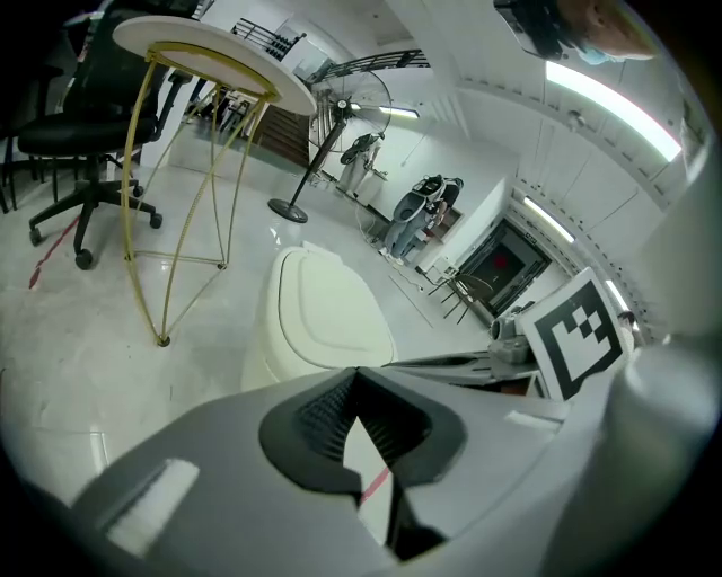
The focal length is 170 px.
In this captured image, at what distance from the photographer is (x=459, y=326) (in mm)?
2257

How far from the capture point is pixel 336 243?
1.653m

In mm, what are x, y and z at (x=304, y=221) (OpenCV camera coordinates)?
(-487, -625, 1520)

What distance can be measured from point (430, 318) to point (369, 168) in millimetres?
3205

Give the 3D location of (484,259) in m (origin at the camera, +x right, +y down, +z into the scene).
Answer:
(4.441, -0.952, 5.026)

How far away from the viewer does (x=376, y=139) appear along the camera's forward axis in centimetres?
266.6

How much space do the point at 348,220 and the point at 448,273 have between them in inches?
86.35

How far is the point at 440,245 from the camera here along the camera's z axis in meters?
2.741

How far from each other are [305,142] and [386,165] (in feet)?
6.276

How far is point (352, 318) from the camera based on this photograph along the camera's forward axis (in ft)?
0.867

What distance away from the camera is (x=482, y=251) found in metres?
4.775

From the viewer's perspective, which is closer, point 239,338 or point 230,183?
point 239,338

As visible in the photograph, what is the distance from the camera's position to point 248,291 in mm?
646

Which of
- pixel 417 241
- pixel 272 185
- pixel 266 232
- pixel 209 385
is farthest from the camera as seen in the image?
pixel 417 241

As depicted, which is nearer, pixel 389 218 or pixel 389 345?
pixel 389 345

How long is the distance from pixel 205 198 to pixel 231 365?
45.73 inches

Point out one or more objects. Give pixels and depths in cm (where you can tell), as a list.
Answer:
- lid (328, 305): 25.0 cm
- black office chair (79, 136)

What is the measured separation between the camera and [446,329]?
5.915 feet
